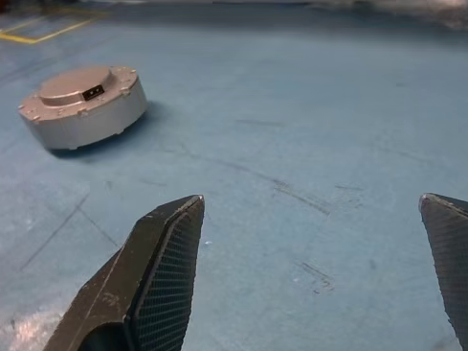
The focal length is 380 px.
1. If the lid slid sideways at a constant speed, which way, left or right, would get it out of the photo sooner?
Left.
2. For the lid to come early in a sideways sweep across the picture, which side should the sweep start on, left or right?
Left.
